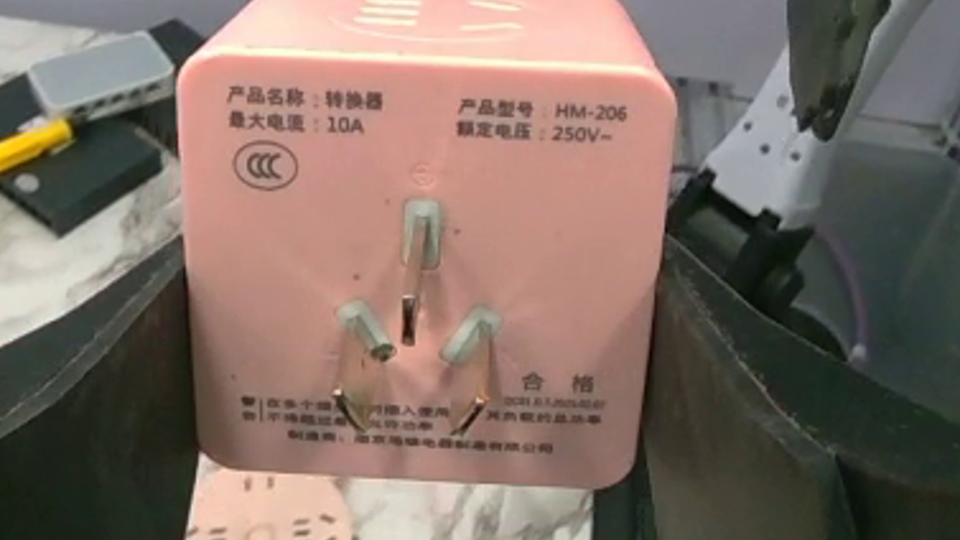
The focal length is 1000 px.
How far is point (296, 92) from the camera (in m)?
0.118
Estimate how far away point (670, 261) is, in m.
0.128
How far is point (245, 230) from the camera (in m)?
0.123
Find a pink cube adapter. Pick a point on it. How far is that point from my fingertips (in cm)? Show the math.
Where the fingertips would meet: pixel (424, 256), depth ≈ 14.9 cm
Pink cube adapter: pixel (429, 156), depth ≈ 12.0 cm
Ahead = object depth - fingertip depth = 12.0 - 14.9 = -2.9 cm
Right of the fingertips ≈ 0.2 cm
Down from the fingertips ≈ -1.6 cm
Distance = √(ahead² + right² + down²) = √((-2.9)² + 0.2² + (-1.6)²) = 3.3 cm
